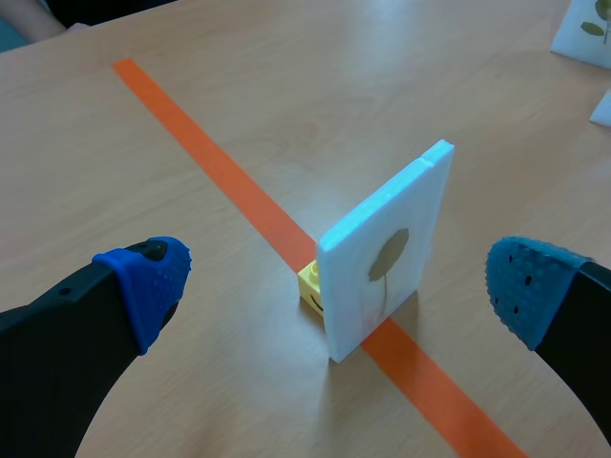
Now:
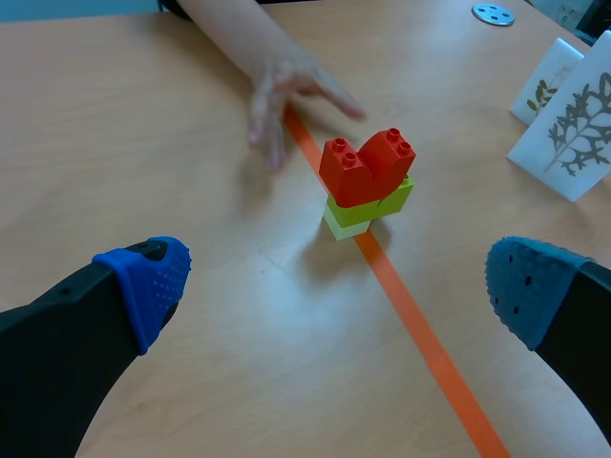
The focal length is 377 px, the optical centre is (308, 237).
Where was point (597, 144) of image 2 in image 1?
out of view
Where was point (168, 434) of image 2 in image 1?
out of view
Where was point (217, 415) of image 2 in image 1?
out of view
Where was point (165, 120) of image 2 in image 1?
out of view
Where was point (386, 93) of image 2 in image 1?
[361, 79]
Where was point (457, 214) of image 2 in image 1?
hidden
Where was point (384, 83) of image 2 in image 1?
[352, 65]
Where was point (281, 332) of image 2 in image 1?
out of view
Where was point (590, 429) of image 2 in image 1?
out of view
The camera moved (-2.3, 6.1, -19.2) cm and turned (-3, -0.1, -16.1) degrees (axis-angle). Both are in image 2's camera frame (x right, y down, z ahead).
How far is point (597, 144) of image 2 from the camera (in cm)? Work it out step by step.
Match in image 1: out of view, so can't triangulate
Estimated depth ≈ 37.1 cm
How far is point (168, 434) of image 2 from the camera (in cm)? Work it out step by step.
Match in image 1: out of view, so can't triangulate
Estimated depth ≈ 24.2 cm
